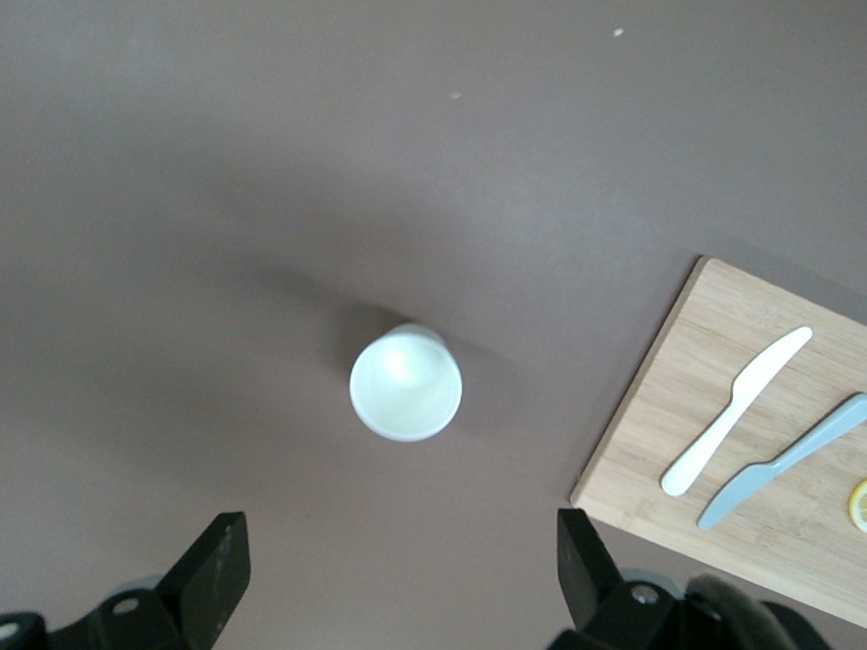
- Determine the left-right offset of the wooden cutting board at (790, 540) from the fingertips. No need to be exact.
- Right: 32 cm.
- How far ahead along the tool axis is the cup from the TCP? No need to be exact.
- Approximately 27 cm.
- How far does the hand need to go straight ahead to be even with the wooden cutting board? No need to be exact.
- Approximately 27 cm.
